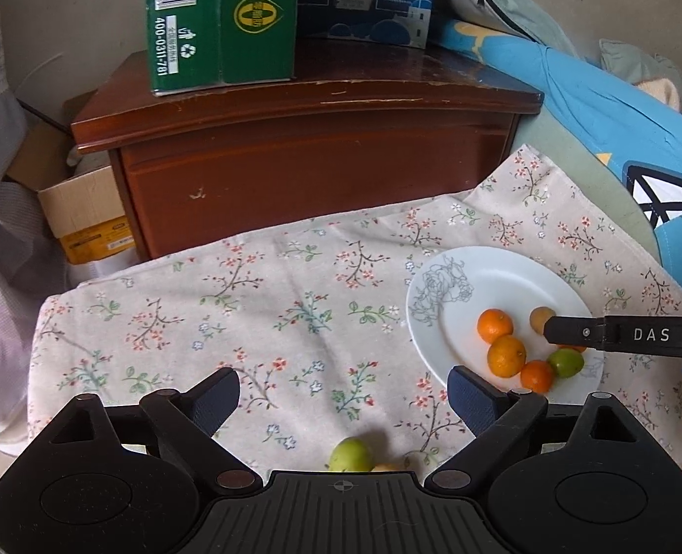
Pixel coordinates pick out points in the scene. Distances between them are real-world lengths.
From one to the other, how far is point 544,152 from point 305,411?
404mm

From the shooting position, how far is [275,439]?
9.46 inches

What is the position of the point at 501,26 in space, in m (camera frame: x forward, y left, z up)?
(0.397, -0.225, 0.355)

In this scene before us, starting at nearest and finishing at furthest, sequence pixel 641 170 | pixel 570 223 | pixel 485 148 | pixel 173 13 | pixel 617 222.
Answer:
pixel 173 13 < pixel 641 170 < pixel 617 222 < pixel 570 223 < pixel 485 148

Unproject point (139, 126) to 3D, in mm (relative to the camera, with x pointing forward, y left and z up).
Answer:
(239, 157, 117)

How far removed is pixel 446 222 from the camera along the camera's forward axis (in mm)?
424

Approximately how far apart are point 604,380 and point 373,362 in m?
0.23

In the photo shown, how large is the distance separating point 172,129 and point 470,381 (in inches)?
10.63

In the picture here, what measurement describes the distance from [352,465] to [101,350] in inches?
9.22

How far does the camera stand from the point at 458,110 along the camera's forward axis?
0.36m

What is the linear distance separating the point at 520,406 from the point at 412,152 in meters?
0.34

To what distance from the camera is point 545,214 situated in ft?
1.31

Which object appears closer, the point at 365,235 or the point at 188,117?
the point at 188,117

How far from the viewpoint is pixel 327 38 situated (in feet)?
1.56

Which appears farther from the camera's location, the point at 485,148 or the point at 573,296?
the point at 485,148

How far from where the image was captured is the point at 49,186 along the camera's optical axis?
1.261 ft

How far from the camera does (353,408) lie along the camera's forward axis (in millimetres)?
263

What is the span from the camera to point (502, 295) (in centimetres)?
35.0

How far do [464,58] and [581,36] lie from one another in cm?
64.9

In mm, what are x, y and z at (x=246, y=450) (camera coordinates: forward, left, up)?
(232, 66, -121)

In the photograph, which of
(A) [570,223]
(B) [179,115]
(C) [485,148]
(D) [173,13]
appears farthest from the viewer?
(C) [485,148]

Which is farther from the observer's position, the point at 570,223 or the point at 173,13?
the point at 570,223

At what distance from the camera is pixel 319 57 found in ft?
1.16
